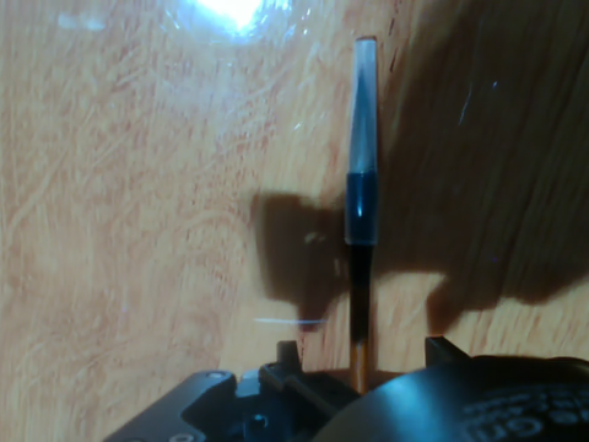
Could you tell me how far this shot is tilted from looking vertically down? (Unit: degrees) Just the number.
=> 25
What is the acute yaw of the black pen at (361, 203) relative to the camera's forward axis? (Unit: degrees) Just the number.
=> 7
